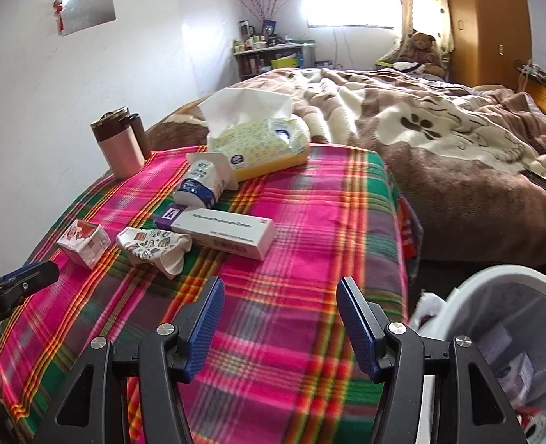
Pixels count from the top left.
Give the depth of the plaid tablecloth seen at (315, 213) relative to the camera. Somewhere near 249 mm.
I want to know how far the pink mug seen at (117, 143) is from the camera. 366 mm from the camera.
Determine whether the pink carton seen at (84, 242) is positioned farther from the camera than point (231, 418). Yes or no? yes
